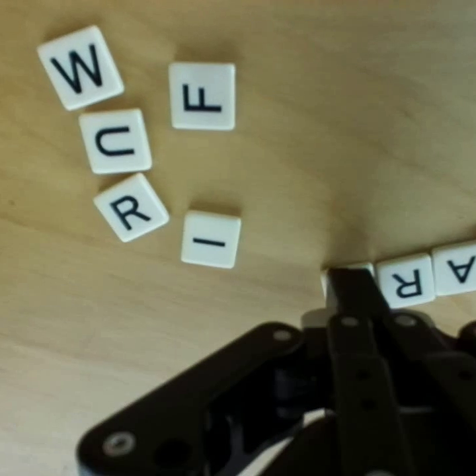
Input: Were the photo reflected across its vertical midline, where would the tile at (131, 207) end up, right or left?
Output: right
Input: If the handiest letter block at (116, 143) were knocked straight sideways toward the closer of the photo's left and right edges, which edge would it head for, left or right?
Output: left
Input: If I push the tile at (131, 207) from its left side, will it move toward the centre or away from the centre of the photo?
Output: toward the centre
